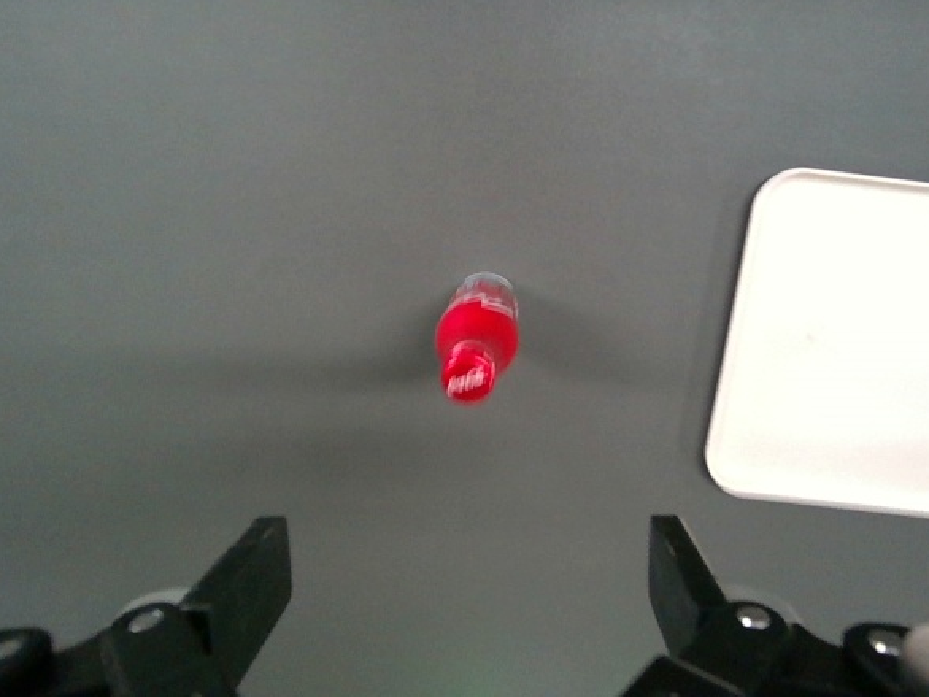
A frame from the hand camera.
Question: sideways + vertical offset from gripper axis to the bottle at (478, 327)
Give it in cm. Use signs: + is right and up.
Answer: (-0.3, 2.6)

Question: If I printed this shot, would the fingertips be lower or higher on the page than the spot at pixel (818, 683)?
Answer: higher

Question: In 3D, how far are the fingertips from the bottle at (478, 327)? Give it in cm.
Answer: 17.3

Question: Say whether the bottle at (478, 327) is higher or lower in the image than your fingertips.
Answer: higher

